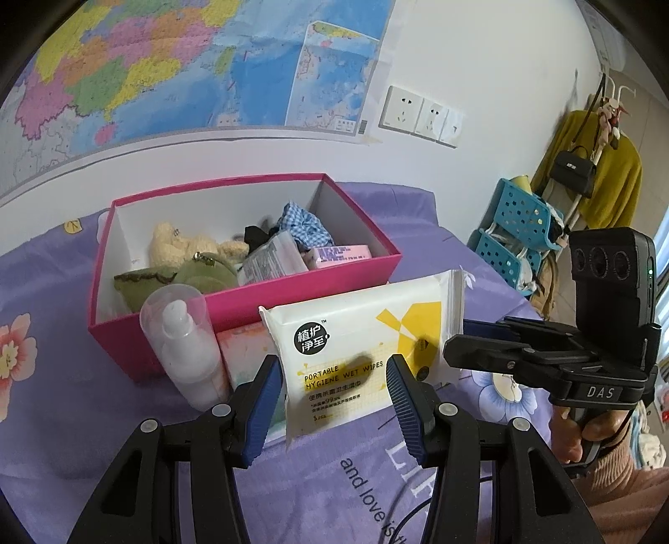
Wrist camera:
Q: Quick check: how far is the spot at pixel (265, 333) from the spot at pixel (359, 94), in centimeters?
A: approximately 39.9 cm
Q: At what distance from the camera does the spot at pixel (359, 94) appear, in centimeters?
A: approximately 33.1 cm
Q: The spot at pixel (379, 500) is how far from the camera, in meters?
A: approximately 0.163 m
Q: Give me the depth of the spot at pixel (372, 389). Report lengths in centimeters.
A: approximately 13.7 cm
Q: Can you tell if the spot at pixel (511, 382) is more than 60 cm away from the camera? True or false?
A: false
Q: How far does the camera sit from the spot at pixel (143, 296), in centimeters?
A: approximately 18.0 cm
